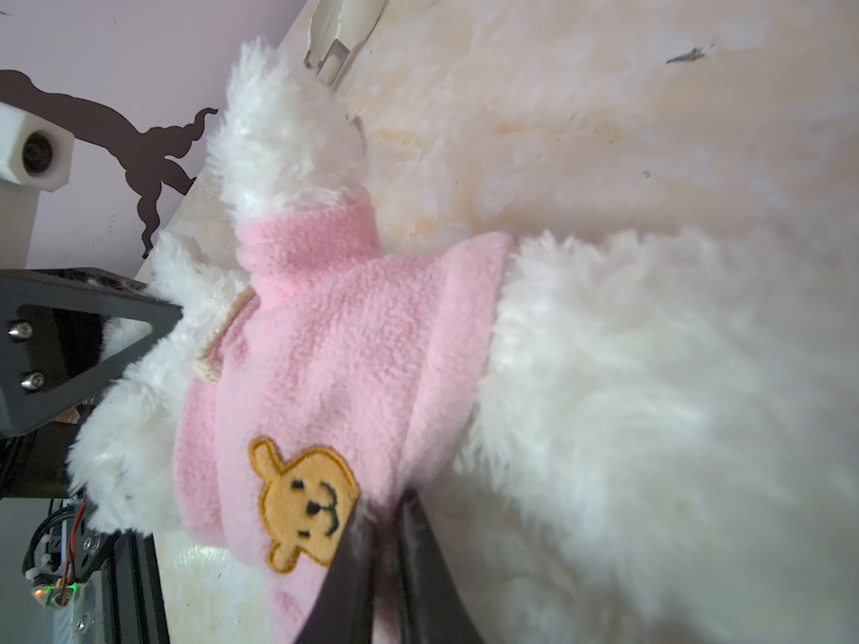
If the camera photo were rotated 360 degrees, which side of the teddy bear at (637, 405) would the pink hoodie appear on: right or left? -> left
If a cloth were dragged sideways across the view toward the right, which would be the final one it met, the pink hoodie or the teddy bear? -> the teddy bear
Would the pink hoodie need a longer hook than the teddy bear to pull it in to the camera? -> yes
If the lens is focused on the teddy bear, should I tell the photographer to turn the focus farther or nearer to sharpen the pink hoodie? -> farther
